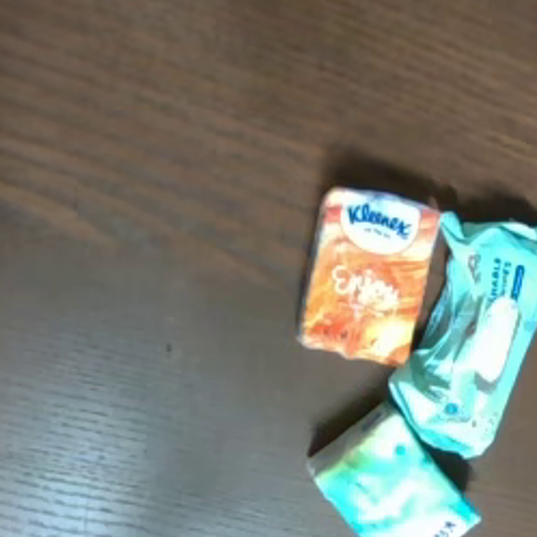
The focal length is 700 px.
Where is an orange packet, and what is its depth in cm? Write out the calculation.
Position in the image: (376, 229)
Endpoints: (352, 356), (384, 195)
Size in pixels = √((384 - 352)² + (356 - 195)²) = 164 px
True size ≈ 7.3 cm
Distance = focal length · true size / size in pixels = 700 · 7.3 / 164 = 31.2 cm
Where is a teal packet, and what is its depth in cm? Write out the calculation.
Position in the image: (451, 382)
Endpoints: (437, 448), (510, 222)
Size in pixels = √((510 - 437)² + (448 - 222)²) = 237 px
True size ≈ 11.3 cm
Distance = focal length · true size / size in pixels = 700 · 11.3 / 237 = 33.4 cm
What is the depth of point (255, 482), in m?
0.353
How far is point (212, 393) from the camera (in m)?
0.341
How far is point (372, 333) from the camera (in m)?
0.320
